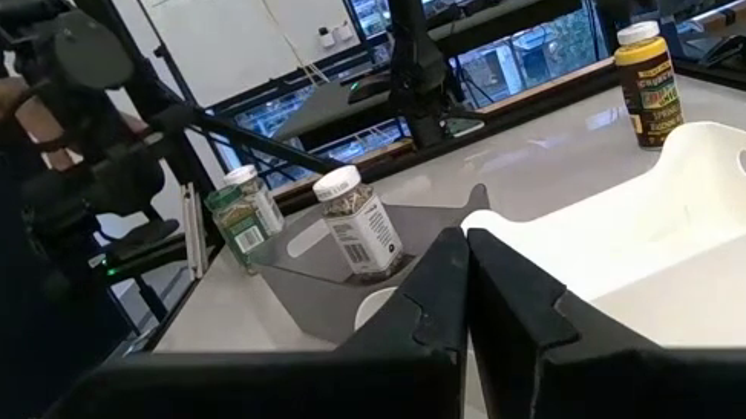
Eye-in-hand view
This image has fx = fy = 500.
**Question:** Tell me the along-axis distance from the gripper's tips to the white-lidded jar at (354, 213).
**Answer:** 235 mm ahead.

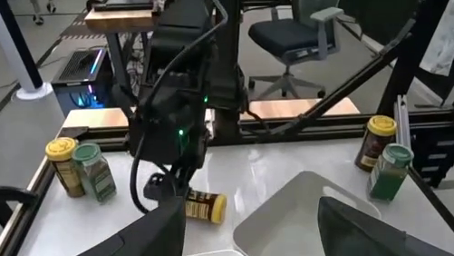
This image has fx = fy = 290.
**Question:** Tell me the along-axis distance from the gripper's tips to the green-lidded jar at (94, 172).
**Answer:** 359 mm ahead.

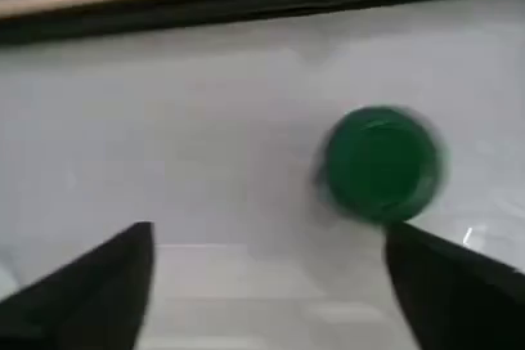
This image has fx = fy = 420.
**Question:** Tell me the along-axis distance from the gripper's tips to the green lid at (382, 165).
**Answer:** 50 mm ahead.

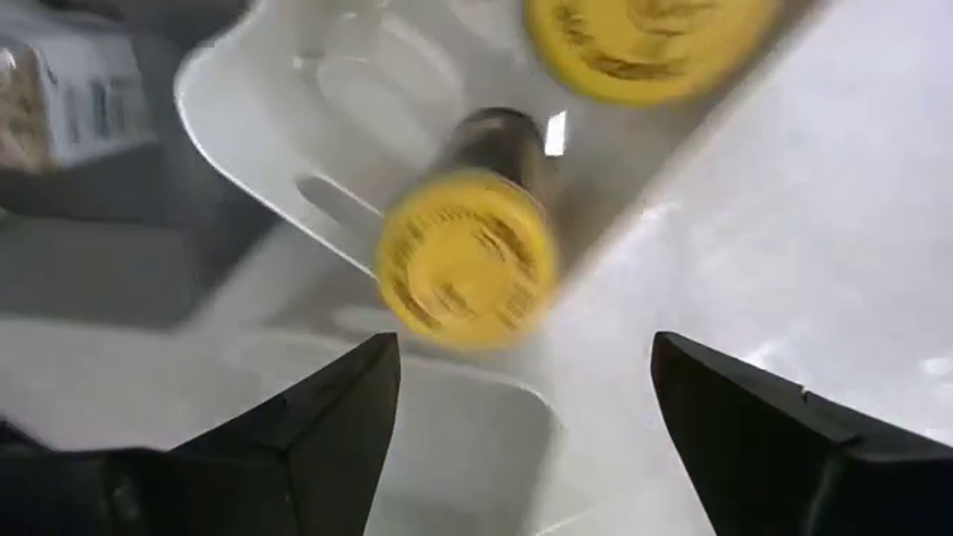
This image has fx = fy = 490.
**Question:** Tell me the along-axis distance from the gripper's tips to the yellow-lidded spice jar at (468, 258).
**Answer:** 19 mm ahead.

